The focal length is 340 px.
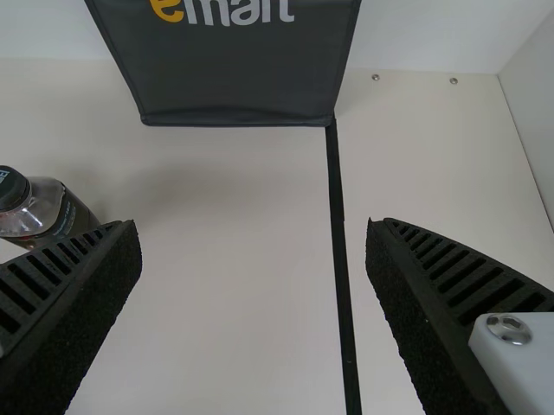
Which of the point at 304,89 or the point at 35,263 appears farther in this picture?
the point at 304,89

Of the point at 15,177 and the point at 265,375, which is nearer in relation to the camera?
the point at 15,177

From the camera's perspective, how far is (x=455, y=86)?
0.59 metres

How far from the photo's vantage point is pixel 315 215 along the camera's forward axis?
1.550ft

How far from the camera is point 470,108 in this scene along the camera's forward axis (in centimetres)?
57.1

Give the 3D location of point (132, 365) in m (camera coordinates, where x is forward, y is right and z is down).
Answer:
(0.382, -0.164, 0.179)

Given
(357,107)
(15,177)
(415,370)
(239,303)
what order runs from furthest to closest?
(357,107) > (239,303) > (15,177) > (415,370)

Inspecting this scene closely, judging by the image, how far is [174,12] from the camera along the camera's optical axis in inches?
13.79

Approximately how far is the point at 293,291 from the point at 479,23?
1.635ft

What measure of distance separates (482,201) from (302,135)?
0.28 meters

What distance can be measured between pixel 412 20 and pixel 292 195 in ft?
1.09

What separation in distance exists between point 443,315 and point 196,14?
0.38 m

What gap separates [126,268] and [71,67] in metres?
0.61

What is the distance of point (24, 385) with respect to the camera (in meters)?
0.06

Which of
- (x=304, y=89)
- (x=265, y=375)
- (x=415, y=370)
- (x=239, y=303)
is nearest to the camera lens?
(x=415, y=370)

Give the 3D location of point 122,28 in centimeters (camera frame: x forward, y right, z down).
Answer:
(37.6, -17.4, -19.9)

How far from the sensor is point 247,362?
388 millimetres

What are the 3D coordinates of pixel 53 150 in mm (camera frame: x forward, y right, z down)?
(499, -333, -83)

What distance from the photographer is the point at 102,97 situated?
0.55 m

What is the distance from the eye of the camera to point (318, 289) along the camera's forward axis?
42.9 centimetres

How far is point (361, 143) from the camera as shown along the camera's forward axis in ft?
1.74

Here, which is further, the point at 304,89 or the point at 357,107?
the point at 357,107

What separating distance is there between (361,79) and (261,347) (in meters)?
0.46
